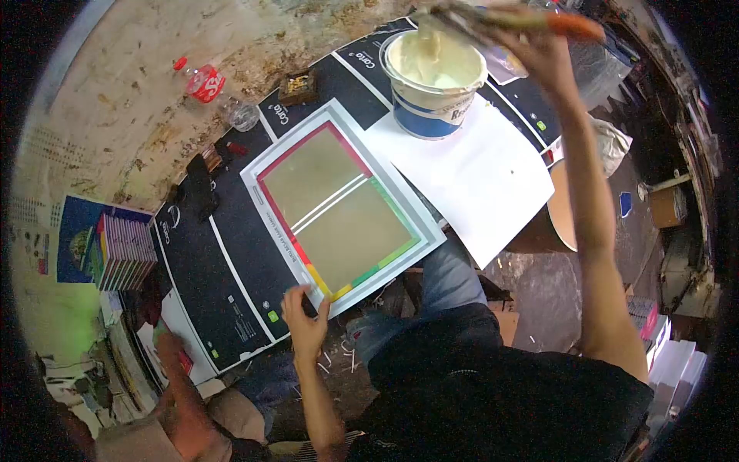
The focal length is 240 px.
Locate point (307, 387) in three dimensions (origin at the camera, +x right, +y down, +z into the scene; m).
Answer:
(-0.115, 0.293, 0.358)

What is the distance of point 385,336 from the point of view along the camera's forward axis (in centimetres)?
60.1

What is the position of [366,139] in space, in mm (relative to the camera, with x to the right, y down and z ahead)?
(-7, -212, 525)

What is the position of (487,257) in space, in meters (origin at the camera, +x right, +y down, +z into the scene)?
(0.280, 0.065, 0.509)

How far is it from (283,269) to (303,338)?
20.0 cm

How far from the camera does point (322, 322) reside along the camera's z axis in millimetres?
397

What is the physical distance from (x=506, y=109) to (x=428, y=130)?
10.01 inches

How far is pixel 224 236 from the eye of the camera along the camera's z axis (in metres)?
0.56

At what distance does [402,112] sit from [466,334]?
0.55m

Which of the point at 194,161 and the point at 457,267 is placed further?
the point at 194,161

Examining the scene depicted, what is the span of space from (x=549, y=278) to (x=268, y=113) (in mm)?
1711

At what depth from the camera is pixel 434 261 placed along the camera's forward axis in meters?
0.57

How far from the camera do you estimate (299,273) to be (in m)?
0.51

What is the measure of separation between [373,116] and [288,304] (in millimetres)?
463

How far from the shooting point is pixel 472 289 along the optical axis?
52.3 centimetres

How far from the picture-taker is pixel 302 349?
374mm

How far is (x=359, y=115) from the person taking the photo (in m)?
0.54

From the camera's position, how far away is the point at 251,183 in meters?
0.56

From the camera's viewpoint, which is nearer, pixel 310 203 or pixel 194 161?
pixel 310 203

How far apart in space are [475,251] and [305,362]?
0.43 metres
